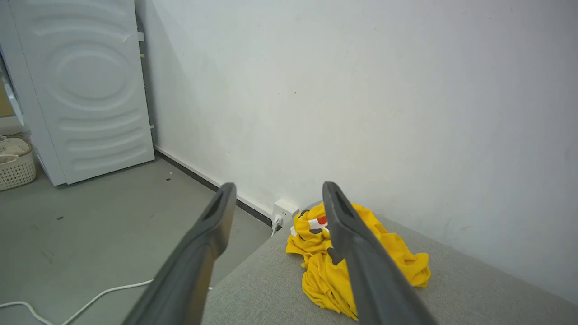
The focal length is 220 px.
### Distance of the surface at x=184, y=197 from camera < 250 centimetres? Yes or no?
Yes

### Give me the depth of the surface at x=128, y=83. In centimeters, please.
107.9 centimetres

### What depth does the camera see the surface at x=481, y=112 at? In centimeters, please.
46.0 centimetres

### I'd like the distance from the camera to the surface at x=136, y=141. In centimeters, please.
120.1 centimetres

